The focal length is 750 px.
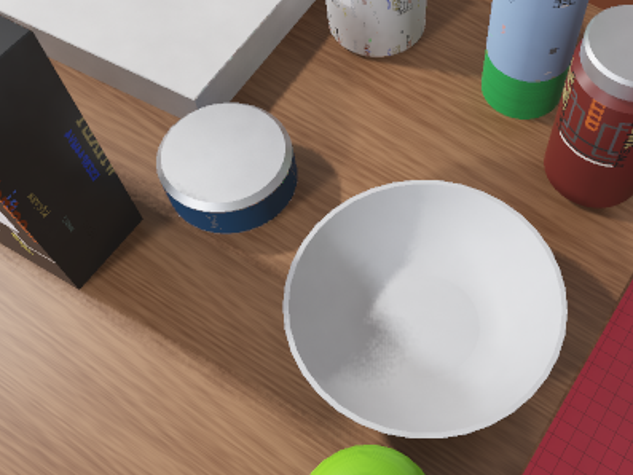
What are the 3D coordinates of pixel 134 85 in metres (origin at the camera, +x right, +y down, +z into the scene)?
(-0.122, -0.105, 0.546)

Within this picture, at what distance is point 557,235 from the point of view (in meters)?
0.474

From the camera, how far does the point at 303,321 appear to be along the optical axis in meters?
0.429

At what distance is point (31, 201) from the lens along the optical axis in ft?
1.370

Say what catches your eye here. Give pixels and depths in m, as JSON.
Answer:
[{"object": "can", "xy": [227, 168], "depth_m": 0.481}, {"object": "bowl", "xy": [424, 310], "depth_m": 0.453}]

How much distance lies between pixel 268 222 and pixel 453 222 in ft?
0.401

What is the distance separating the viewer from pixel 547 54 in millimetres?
466

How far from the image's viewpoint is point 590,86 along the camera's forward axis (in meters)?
0.399

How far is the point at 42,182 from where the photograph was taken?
16.44 inches

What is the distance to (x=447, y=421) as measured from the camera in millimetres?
396

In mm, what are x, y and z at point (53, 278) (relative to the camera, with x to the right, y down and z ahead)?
(-159, 26, 495)

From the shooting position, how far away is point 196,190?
47.5cm
